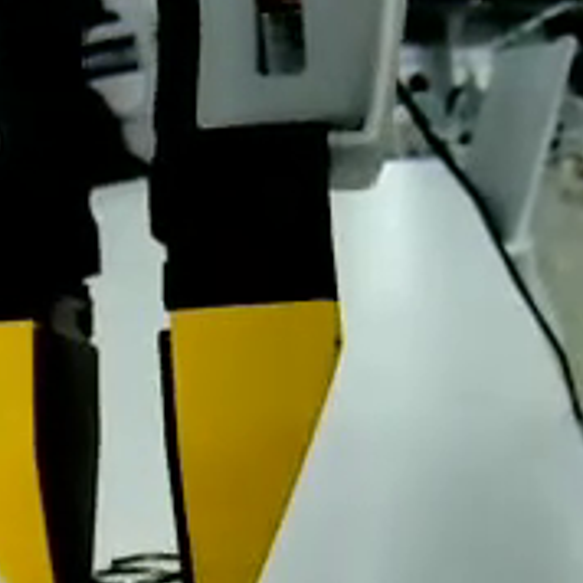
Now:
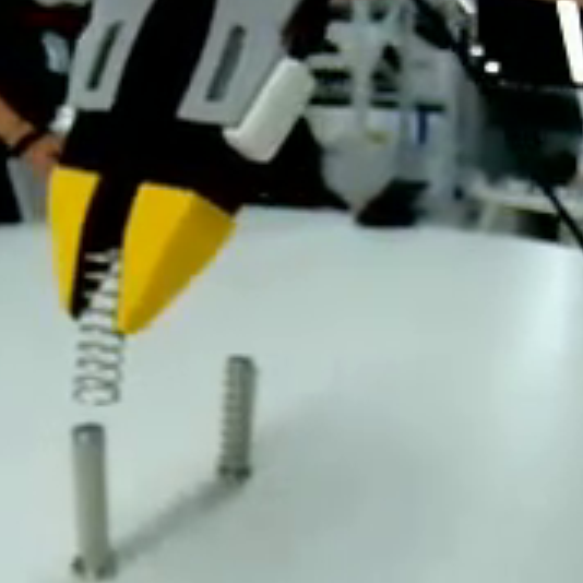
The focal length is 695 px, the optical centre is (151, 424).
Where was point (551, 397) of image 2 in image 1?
[384, 342]
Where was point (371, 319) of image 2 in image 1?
hidden
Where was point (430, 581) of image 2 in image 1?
out of view
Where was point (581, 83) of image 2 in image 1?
out of view
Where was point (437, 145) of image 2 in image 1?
hidden
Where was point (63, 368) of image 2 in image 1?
out of view
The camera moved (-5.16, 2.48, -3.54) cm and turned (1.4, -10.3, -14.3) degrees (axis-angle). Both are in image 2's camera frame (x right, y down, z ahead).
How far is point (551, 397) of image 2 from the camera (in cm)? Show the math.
Same point in image 1: (384, 342)
Lens distortion: too large to triangulate
Estimated depth: about 44.2 cm
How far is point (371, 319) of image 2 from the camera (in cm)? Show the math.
Same point in image 1: hidden, so can't triangulate
Estimated depth: about 63.3 cm
